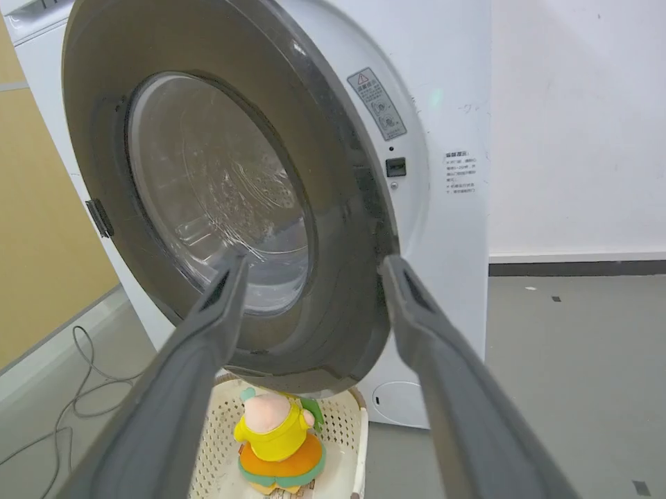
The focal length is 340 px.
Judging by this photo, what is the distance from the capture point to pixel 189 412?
6.4cm

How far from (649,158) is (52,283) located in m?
1.590

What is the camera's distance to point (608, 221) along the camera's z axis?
83.5cm

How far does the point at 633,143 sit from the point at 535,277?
0.377 meters

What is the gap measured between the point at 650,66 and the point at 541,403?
0.691m

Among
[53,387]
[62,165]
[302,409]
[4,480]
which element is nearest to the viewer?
[302,409]

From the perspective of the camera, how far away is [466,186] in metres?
0.375

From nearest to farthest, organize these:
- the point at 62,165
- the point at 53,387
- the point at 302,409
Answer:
the point at 302,409
the point at 53,387
the point at 62,165

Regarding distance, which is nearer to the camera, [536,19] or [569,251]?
[536,19]

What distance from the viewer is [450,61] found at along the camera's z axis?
1.064ft

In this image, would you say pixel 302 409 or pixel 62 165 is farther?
pixel 62 165

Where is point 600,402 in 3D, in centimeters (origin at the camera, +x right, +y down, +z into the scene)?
(46.9, 26.9, 61.0)

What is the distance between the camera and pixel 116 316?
45.52 inches

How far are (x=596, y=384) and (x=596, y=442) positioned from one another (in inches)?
4.94

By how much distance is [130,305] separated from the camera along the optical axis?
1.193 meters

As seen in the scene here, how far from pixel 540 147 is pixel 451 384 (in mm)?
890

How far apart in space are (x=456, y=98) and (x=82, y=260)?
120.1cm

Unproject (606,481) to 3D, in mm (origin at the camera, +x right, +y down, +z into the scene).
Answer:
(401, 340, 500)

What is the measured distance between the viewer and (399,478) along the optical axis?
1.806 feet

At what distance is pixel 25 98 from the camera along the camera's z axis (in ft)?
2.911

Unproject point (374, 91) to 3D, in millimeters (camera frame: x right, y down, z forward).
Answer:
(44, -171, 367)

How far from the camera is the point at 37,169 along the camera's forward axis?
0.923 meters

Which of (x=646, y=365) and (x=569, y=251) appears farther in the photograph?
(x=569, y=251)
